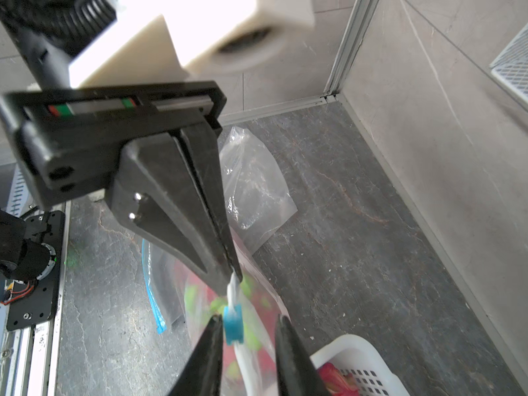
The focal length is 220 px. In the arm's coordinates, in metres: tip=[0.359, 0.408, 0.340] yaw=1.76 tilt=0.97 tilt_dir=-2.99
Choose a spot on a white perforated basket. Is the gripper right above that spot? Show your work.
White perforated basket: pixel (353, 355)
Spot straight below the gripper: (242, 328)
Offset right in the image ≈ 0.146 m
Offset up in the image ≈ -0.029 m
Image right, in the arm's axes = (cos(yaw), sin(yaw)) = (cos(1.76), sin(1.76)) = (-0.188, 0.982)
Image up, in the arm's axes = (-sin(yaw), cos(yaw)) = (-0.982, -0.188)
Move = offset right × image right + offset up × image up = 0.146 × (-0.188, 0.982) + (-0.029) × (-0.982, -0.188) = (0.001, 0.149) m
Goal = tip + move = (0.359, 0.408) + (0.001, 0.149) = (0.360, 0.557) m
Distance to move = √(0.001² + 0.149²) = 0.149 m
Lined up (within 0.02 m)? 0.149 ≥ 0.02, so no
